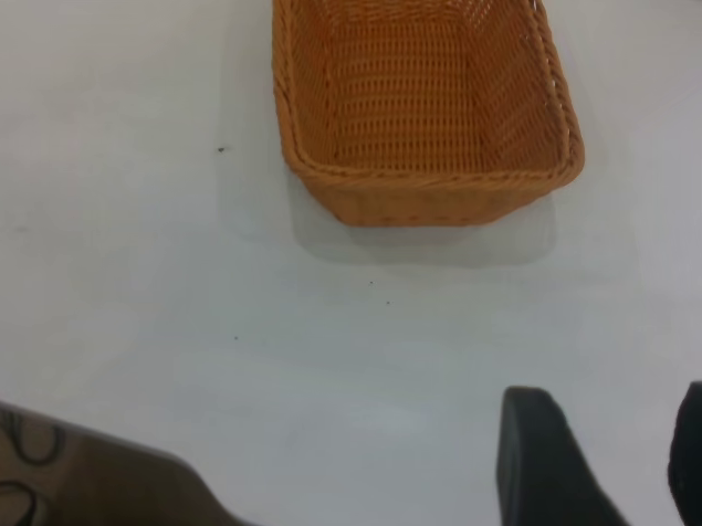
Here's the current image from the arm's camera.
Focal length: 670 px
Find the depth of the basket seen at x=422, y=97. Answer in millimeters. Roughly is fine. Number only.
568
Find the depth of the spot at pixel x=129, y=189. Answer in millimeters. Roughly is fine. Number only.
521
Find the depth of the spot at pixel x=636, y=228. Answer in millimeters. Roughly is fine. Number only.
520
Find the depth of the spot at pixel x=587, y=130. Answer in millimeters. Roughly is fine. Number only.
572
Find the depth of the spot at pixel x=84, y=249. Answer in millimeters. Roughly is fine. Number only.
492
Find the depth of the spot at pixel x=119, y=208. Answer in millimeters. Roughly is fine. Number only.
511
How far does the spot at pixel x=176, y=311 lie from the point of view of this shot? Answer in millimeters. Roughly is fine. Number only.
468
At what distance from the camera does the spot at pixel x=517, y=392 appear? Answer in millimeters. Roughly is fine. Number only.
442
